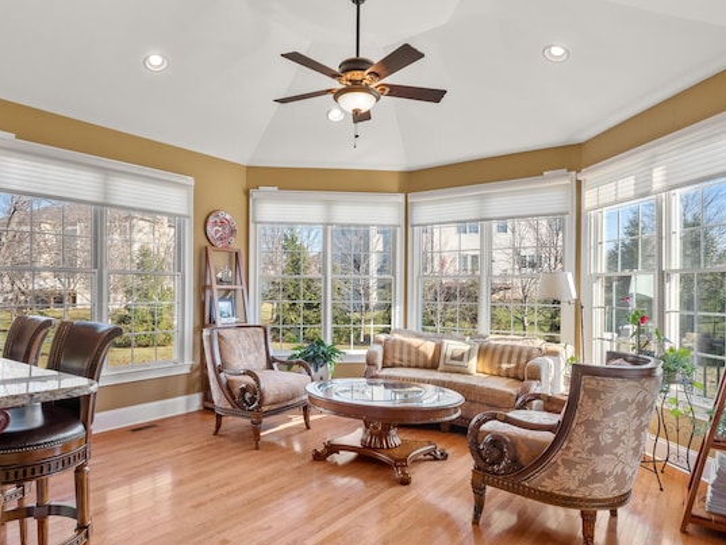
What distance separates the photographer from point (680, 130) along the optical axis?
3939mm

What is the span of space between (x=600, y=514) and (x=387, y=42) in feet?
12.9

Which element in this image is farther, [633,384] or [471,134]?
[471,134]

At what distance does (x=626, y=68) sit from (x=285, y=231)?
375 cm

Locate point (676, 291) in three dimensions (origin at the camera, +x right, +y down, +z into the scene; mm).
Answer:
(2419, 149, 4086)

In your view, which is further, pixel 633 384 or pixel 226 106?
pixel 226 106

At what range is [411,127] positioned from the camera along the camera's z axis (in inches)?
222

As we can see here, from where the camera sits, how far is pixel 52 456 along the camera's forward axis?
1.79 metres

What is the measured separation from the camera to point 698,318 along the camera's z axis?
3.89 meters

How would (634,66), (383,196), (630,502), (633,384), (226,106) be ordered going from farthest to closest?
1. (383,196)
2. (226,106)
3. (634,66)
4. (630,502)
5. (633,384)

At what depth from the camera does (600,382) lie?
2546 millimetres

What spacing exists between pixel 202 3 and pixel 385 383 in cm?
329

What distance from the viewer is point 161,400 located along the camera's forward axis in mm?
5025

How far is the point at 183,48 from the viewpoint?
13.5ft

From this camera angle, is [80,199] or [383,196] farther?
[383,196]

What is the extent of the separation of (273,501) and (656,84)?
13.5ft

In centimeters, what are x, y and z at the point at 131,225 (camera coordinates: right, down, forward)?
(-228, -47, 492)

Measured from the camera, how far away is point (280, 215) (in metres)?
6.01

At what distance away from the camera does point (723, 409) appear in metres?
2.80

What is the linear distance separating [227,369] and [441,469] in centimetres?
209

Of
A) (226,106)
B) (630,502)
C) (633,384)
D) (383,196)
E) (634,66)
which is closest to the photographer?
(633,384)

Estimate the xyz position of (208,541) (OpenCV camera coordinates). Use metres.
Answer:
(-0.80, 1.40, 2.59)

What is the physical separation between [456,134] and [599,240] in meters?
1.80
